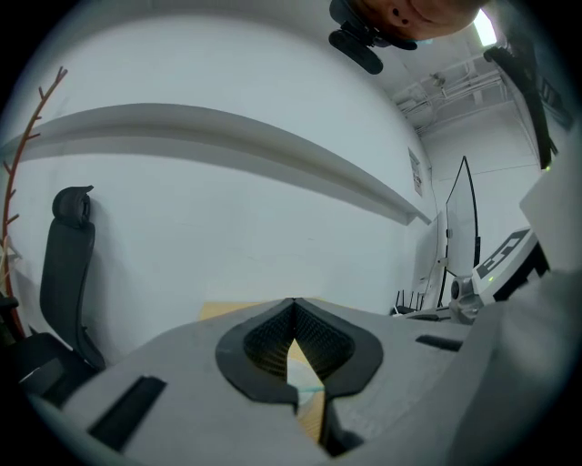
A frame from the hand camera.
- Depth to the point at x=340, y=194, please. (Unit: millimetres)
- Estimated at 857mm.
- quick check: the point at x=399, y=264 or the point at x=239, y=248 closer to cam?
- The point at x=239, y=248, I think.
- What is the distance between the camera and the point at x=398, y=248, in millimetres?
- Approximately 1228mm.
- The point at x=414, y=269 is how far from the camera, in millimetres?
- Depth: 1211mm.
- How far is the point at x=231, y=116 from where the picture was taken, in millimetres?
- It's 430mm away.
